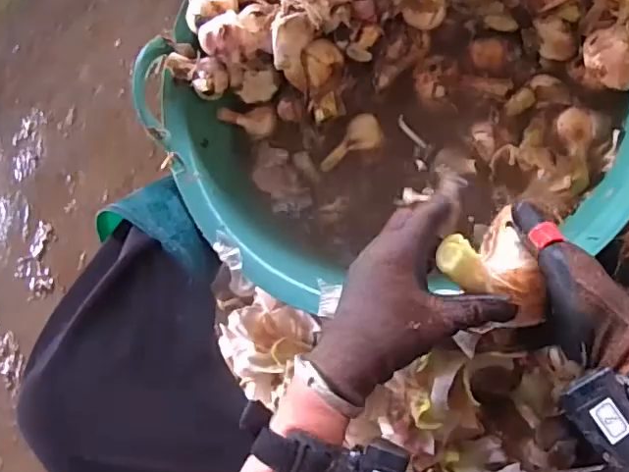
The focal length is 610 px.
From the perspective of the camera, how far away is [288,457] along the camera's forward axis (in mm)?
349

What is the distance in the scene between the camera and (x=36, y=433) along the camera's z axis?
42.7cm

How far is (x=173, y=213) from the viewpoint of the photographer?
0.631m

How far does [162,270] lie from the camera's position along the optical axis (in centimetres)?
54.7

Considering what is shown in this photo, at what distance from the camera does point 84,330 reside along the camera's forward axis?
46.9 cm

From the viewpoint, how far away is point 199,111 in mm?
686

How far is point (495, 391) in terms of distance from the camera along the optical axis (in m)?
0.588
